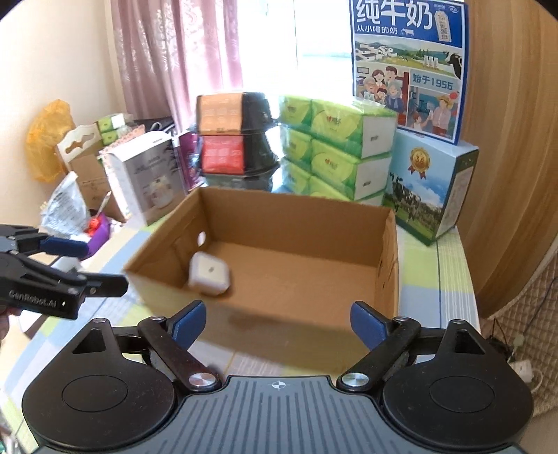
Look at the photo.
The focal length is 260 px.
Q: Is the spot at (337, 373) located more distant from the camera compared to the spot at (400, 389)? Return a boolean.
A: True
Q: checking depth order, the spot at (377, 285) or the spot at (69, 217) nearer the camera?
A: spot at (377, 285)
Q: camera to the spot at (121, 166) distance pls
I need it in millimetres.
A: 487
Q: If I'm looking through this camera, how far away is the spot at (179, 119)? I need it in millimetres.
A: 1459
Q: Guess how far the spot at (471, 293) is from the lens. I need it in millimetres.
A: 378
